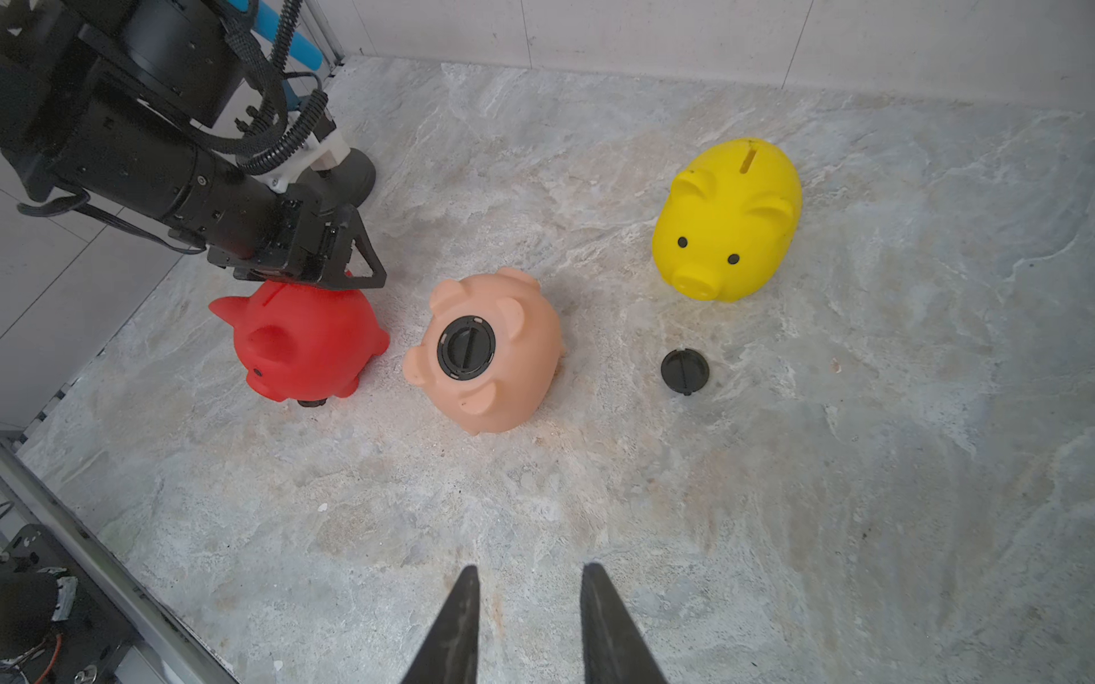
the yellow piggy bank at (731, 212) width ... 8.9 cm.
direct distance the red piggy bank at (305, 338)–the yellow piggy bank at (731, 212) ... 33.3 cm.
